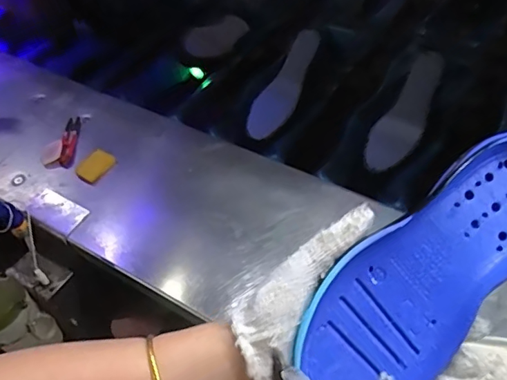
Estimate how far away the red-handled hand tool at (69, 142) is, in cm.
74.8
